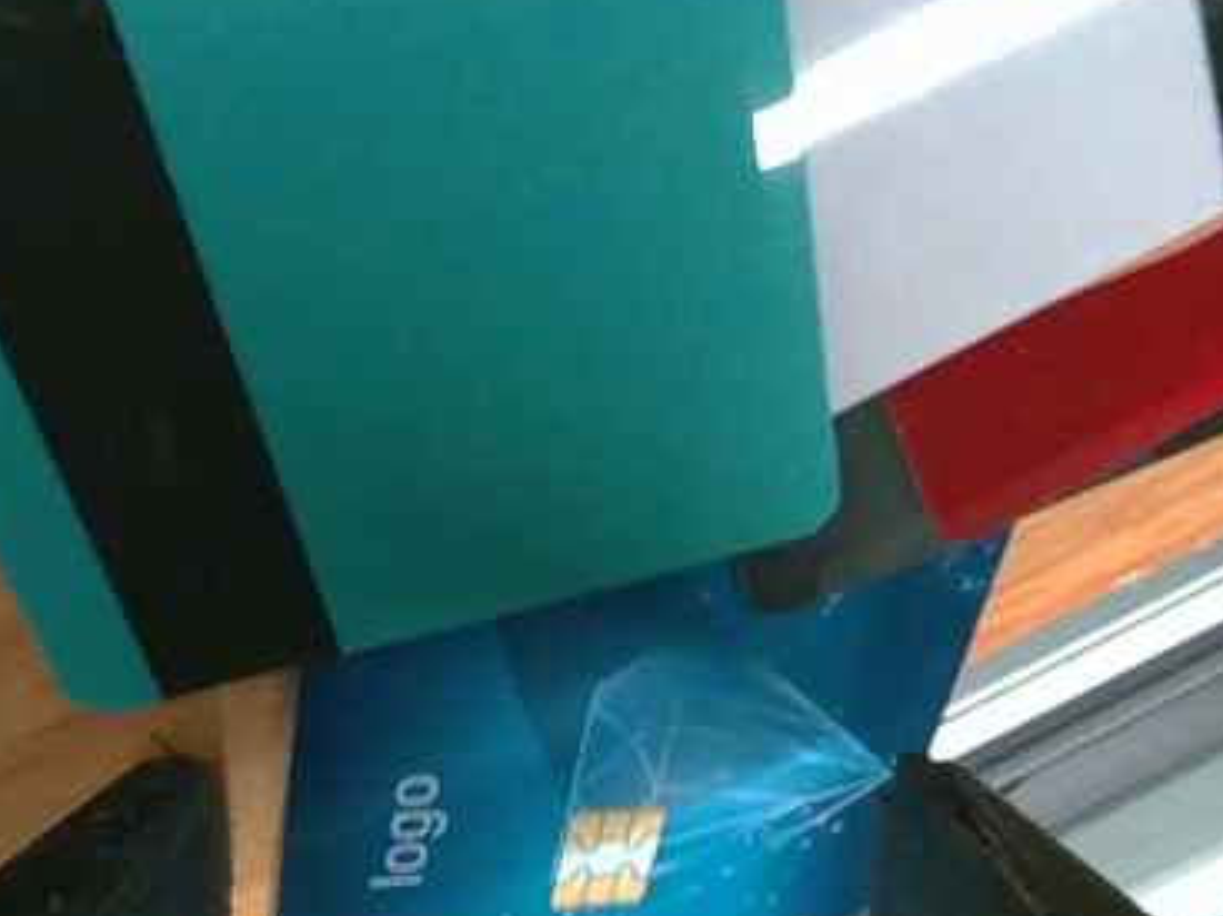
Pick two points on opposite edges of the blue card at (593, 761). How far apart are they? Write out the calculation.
True size: about 5.2 cm
Opposite edges: (289, 790), (930, 730)
Apparent size = sqrt((930 - 289)^2 + (790 - 730)^2) = 644 px
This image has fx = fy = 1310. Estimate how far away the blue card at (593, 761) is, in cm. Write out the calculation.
Depth = focal length * true size / apparent size = 1310 * 5.2 / 644 = 10.6 cm
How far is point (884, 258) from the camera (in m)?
0.084
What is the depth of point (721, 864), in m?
0.110
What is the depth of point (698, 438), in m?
0.087
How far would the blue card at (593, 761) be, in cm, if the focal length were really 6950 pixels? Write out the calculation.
Depth = focal length * true size / apparent size = 6950 * 5.2 / 644 = 56.1 cm
